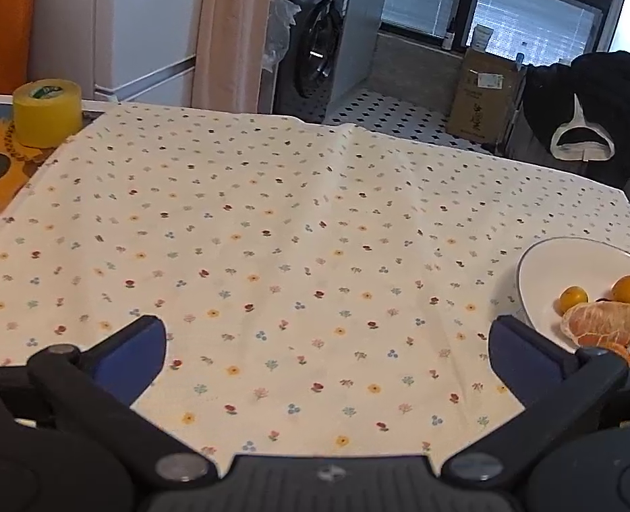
(1) Which is at less depth: the spot at (131,429) or the spot at (209,392)?
Solution: The spot at (131,429)
(2) Let me know the depth of the spot at (620,215).
Solution: 56 cm
(3) i need the depth for the spot at (177,247)
Solution: 39 cm
(4) How far into the scene is the spot at (469,432), counting from the camera?
Solution: 29 cm
